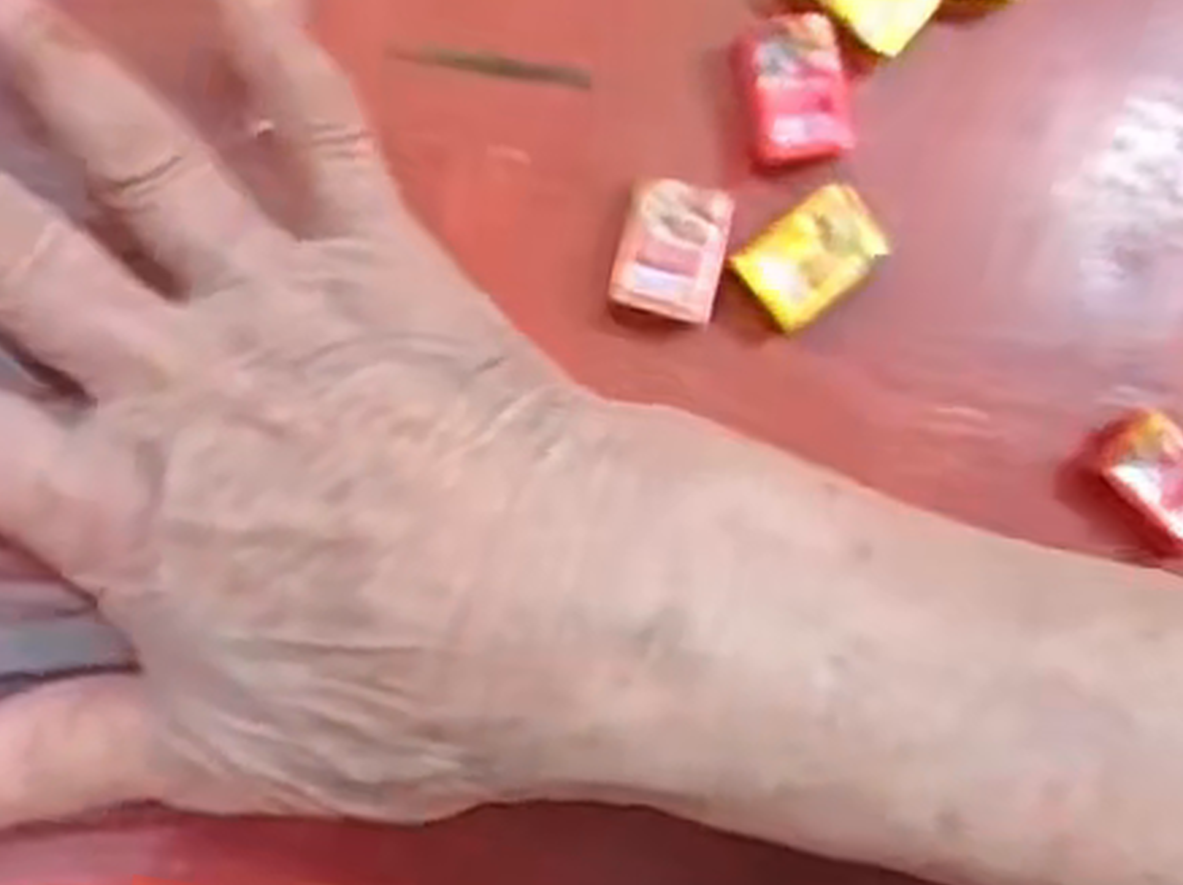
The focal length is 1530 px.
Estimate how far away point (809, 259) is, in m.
0.278
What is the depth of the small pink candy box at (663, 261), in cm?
27.8
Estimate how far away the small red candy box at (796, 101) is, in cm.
27.9
